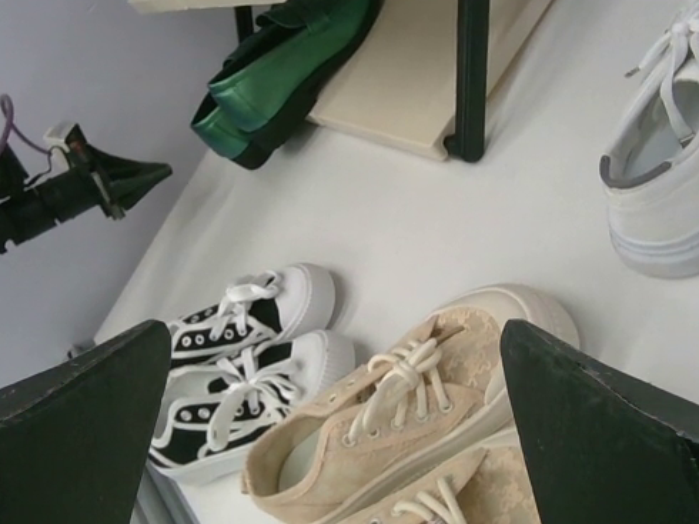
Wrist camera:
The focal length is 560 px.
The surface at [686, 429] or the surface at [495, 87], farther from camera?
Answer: the surface at [495, 87]
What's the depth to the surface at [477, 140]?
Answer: approximately 484 millimeters
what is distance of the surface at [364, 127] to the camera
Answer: approximately 601 millimeters
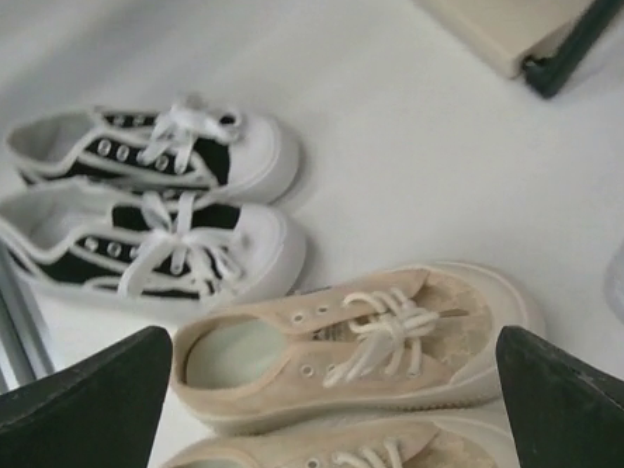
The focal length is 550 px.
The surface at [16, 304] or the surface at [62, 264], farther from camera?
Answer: the surface at [16, 304]
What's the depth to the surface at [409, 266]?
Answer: approximately 366 millimeters
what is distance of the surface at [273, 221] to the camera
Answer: approximately 409 millimeters
